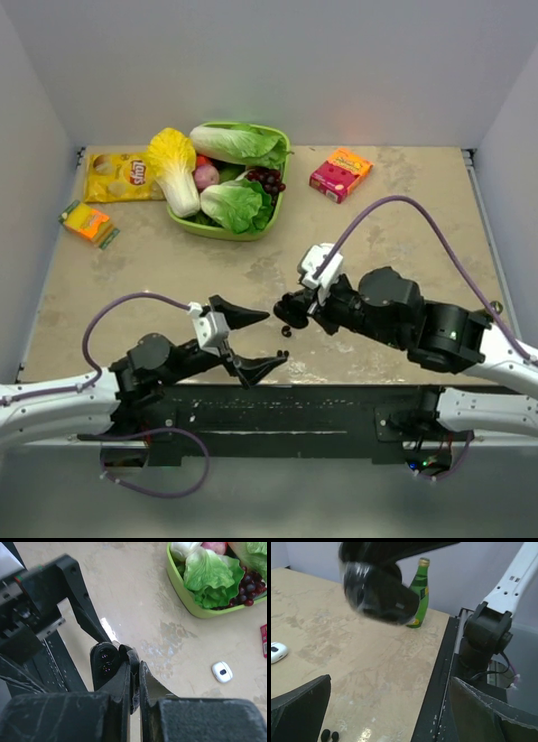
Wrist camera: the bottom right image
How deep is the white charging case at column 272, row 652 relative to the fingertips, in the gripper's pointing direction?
7.3in.
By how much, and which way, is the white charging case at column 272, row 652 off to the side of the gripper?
9.8in to the left.
